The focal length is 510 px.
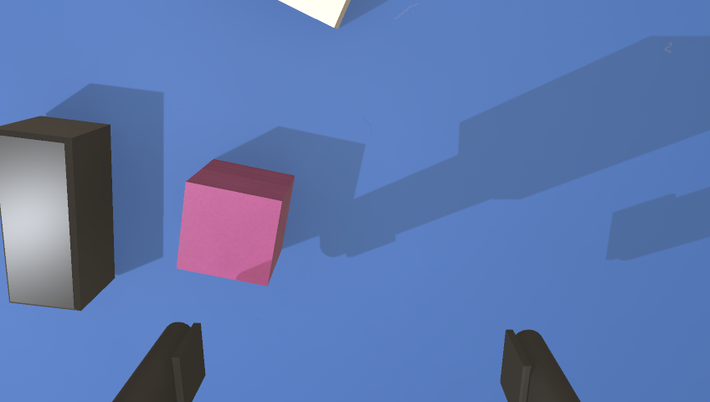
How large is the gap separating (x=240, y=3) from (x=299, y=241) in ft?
0.28

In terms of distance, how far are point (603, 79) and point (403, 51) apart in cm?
6.7

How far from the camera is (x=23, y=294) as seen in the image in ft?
0.55

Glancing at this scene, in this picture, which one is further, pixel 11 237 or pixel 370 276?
pixel 370 276

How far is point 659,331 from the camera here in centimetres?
19.7

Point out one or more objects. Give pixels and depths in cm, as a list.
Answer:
- block (56, 211): 15.7 cm
- cube (234, 221): 15.5 cm

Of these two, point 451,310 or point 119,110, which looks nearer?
point 119,110

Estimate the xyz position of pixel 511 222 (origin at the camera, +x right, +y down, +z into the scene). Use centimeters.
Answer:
(5.7, 0.8, 18.4)

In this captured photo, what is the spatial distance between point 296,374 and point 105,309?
80 millimetres

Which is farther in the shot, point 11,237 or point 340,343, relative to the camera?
point 340,343

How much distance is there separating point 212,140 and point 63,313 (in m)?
0.10

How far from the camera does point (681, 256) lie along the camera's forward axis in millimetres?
187

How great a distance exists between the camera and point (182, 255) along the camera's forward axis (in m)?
0.16

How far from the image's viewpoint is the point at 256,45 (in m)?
0.17

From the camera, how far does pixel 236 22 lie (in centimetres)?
16.4

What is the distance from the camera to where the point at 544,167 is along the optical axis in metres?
0.18

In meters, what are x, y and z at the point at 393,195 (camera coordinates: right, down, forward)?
(0.014, -0.002, 0.182)

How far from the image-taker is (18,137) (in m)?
0.15
